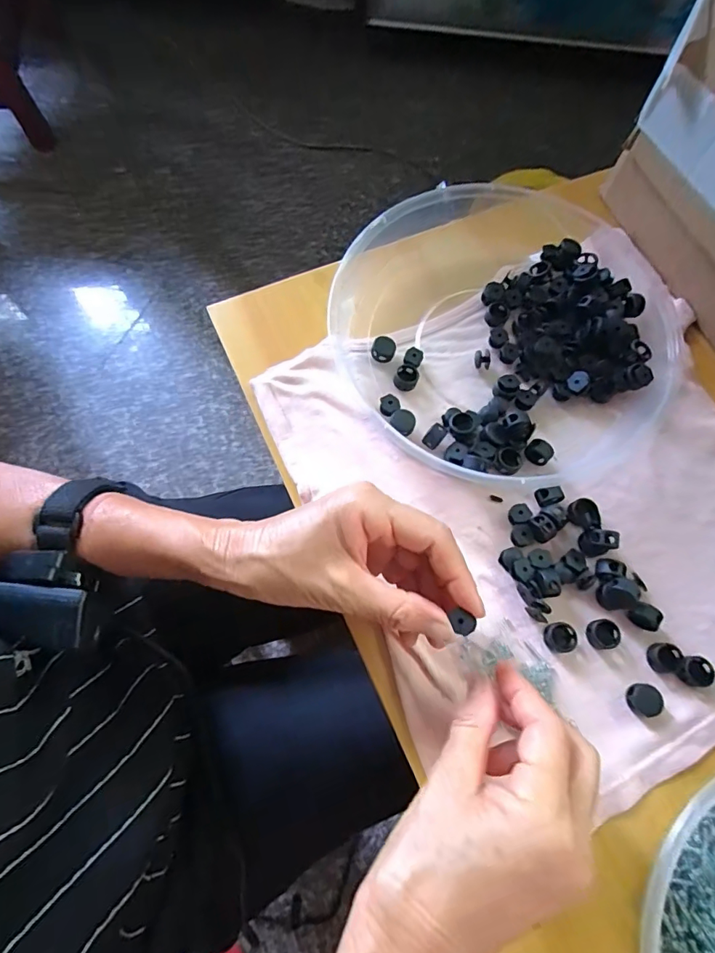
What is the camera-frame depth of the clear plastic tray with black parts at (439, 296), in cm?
35.3
